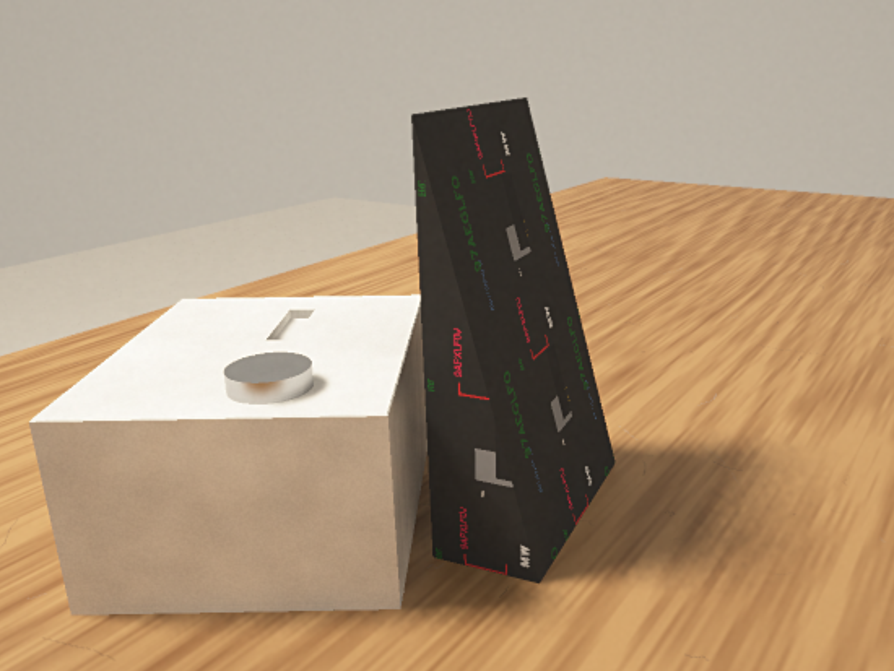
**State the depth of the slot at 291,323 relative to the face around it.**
about 4 millimeters

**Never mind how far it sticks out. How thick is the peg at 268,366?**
about 27 millimeters

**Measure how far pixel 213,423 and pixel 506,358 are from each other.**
about 94 millimeters

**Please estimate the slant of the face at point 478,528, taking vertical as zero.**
about 0 degrees

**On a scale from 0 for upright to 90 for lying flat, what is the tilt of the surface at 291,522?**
about 0 degrees

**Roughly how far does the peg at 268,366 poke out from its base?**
about 7 millimeters

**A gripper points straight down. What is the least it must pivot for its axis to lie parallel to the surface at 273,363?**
about 90 degrees

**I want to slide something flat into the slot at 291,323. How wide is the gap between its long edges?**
about 11 millimeters

